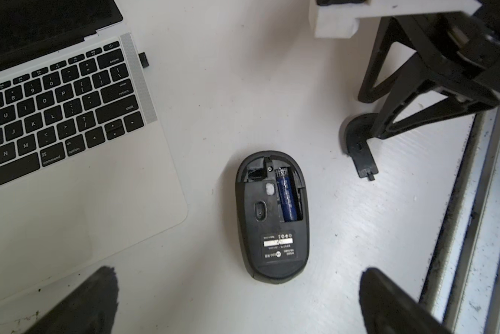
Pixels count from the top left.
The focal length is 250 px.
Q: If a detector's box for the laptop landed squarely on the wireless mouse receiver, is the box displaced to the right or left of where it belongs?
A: right
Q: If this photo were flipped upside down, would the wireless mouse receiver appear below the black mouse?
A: yes
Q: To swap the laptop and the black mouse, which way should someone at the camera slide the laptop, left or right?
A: right
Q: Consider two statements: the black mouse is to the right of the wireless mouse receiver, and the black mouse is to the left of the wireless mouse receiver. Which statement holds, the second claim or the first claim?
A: the first claim
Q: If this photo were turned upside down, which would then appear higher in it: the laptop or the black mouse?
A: the black mouse
